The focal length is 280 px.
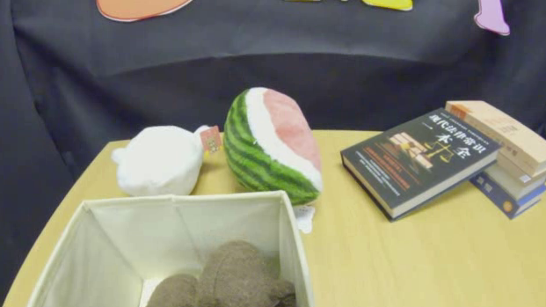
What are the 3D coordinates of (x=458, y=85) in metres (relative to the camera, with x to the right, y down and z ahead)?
(0.574, -0.277, 0.726)

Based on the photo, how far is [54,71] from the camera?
0.63 m

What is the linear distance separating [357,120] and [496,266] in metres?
0.58

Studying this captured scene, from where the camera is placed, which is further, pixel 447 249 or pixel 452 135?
pixel 452 135

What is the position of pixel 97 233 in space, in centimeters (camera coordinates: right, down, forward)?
(-17.4, 8.2, 22.9)

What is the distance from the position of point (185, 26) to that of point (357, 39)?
431 mm

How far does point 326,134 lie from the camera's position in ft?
2.22

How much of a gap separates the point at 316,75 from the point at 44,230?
0.76 metres

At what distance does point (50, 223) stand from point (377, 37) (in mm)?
919

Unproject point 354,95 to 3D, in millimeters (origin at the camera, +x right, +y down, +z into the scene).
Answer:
(222, -190, 745)

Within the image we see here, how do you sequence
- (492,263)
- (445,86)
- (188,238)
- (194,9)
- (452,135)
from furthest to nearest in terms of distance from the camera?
(445,86), (194,9), (452,135), (492,263), (188,238)

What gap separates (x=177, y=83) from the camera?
703 millimetres

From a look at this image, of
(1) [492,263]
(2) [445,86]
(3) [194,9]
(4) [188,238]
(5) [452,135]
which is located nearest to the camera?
(4) [188,238]

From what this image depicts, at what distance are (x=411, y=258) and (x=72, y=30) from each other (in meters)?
0.98

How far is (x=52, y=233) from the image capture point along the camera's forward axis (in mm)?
409

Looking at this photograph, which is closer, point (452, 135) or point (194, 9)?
point (452, 135)

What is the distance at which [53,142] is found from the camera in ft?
2.42

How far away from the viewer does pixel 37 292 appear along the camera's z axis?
126mm

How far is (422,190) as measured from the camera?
39.3cm

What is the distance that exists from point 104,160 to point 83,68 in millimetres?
326

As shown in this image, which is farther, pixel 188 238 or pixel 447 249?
pixel 447 249

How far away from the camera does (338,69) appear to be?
0.71 metres

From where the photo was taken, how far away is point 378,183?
43.2cm
